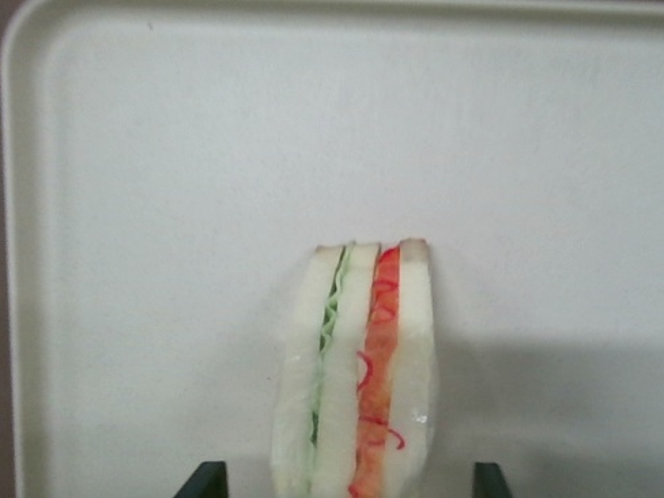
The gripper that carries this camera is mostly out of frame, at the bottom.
**Question:** where's the sandwich seen at (355, 440) from the tool tip, lateral vertical and depth
Answer in a sentence.
**Answer:** To touch the sandwich seen at (355, 440), the robot must shift its gripper 0.1 cm to the right, 1.6 cm up and 0.6 cm back.

**Question:** Give the two-axis move, ignoring depth, that centers the gripper on the tray seen at (607, 181). Answer in a sentence.
**Answer:** For the TCP to aim directly at the tray seen at (607, 181), the required in-plane correction is 9.8 cm to the right and 9.5 cm up.

**Question:** Looking down the gripper's axis, how far ahead of the tips is the tray seen at (607, 181)? Answer in a sentence.
**Answer:** Projected onto the approach axis, the distance from the fingertips to the tray seen at (607, 181) comes to 6.3 cm.

